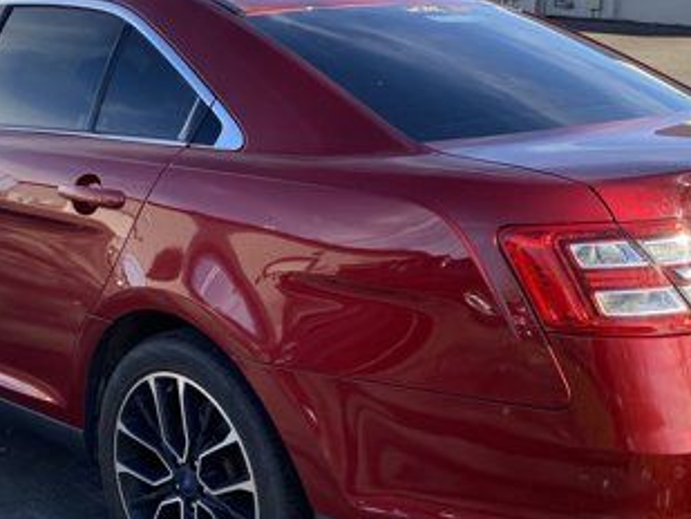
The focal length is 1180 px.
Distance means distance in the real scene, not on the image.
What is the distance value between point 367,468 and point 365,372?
22 cm

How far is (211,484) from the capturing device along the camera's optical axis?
3.08 meters

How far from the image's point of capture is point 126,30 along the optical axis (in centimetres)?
346

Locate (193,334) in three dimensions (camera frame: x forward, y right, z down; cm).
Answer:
(305, -40, 19)

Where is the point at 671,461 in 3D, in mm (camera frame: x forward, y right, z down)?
(2335, 645, 400)

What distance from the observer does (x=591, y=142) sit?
286cm

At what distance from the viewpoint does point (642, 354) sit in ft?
7.64

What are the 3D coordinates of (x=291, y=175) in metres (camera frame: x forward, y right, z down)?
(2.81, -0.13, -0.20)

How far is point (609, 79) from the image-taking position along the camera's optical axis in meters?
3.63

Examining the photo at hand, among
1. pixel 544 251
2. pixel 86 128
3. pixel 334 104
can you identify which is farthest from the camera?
pixel 86 128

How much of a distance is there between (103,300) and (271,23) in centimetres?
89

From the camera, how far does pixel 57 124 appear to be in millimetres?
3569

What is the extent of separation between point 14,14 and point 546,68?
68.5 inches

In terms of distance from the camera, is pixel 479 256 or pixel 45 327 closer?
pixel 479 256

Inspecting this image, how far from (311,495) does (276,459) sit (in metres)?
0.14

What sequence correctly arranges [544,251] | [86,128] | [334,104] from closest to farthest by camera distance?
[544,251], [334,104], [86,128]

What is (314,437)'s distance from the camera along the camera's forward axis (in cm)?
270

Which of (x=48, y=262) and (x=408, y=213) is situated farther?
(x=48, y=262)

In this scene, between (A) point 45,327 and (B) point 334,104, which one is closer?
(B) point 334,104

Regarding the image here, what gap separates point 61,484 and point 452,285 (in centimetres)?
214

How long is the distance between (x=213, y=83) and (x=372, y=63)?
43cm

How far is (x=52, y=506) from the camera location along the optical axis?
3.88 m

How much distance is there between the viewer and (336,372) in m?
2.63
